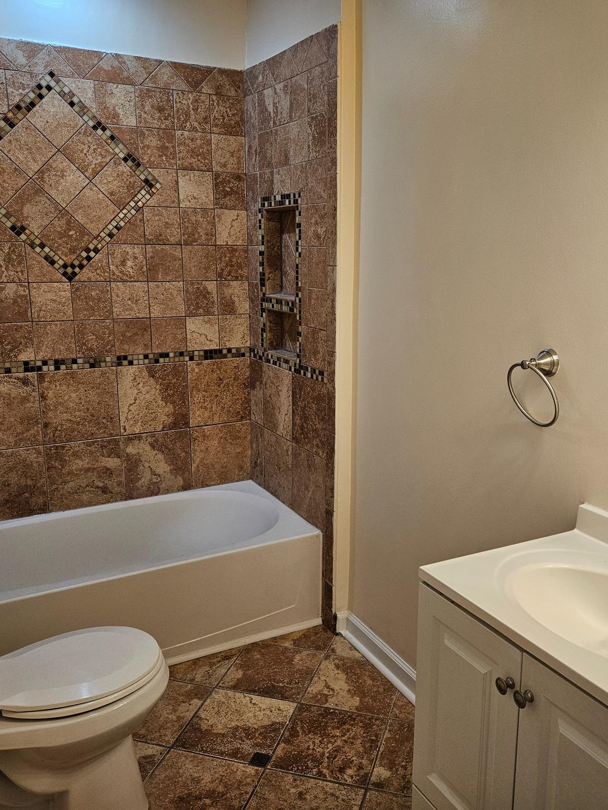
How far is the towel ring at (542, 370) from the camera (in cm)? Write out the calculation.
Edge pixels: (545, 348), (545, 427)
True size ≈ 19.1 cm
Size in pixels = 427 − 348 = 79 px
Focal length ≈ 720 px
Depth = focal length × true size / size in pixels = 720 × 19.1 / 79 = 174.1 cm
